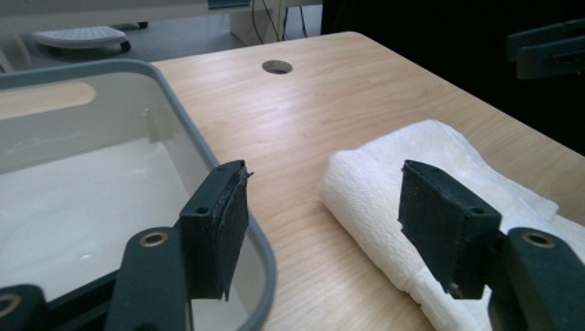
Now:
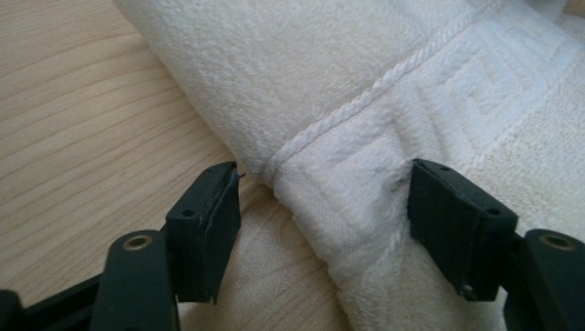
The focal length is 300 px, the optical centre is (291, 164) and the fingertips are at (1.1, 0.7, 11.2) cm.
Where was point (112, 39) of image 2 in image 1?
[305, 205]
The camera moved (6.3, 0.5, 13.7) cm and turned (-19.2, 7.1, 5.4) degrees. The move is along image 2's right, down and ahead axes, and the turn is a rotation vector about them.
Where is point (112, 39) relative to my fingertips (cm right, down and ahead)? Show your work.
Same point in image 1: (305, 205)
Lens distortion: small
With the camera's turn undone = (305, 205) rotated by (19.2, -7.1, -5.4) degrees = (266, 104)
Parallax in x = 266 - 112 = 154 px
Pixels from centre = 266 - 291 = -25 px
Depth = (focal length × move right - pixels from centre × move ahead) / parallax = (300 × 6.3 - (-25) × 13.7) / 154 = (1890 - (-342.5)) / 154 = 2232.5 / 154 = 14.5 cm
Right of the camera ≈ -8.7 cm
Down from the camera ≈ -6.2 cm
Offset = (right, down, depth) - fingertips = (-8.7, -6.2, 14.5) - (1.1, 0.7, 11.2) = (-9.8, -6.9, 3.3) cm
Between the fingers? no
